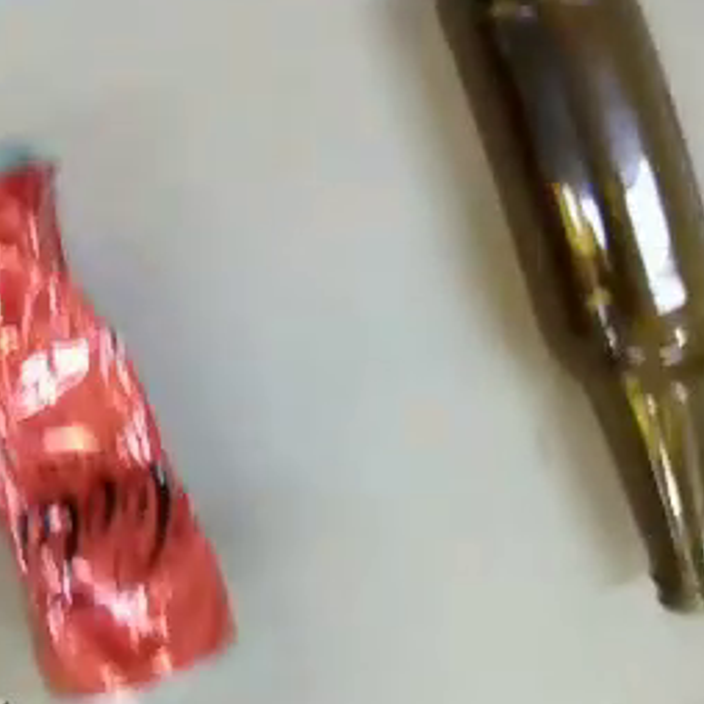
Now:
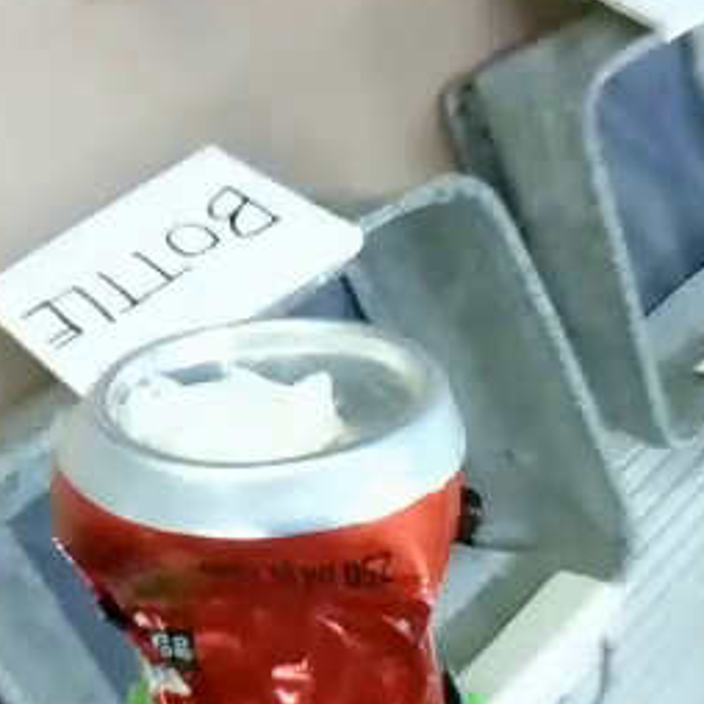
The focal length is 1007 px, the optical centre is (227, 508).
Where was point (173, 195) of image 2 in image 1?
out of view
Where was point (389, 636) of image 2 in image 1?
moved
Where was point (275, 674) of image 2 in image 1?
moved
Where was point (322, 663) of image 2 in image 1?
moved
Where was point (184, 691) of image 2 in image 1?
moved
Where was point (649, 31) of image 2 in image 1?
out of view
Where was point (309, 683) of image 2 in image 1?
moved
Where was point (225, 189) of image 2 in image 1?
out of view
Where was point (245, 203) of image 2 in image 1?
out of view
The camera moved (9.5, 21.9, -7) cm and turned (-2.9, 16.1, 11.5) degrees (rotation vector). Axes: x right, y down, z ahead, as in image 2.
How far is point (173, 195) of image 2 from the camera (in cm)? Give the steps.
In image 1: out of view, so can't triangulate
Depth by eye ~ 41.2 cm
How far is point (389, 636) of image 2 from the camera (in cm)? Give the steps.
In image 1: it moved, so can't triangulate
Depth by eye ~ 12.6 cm
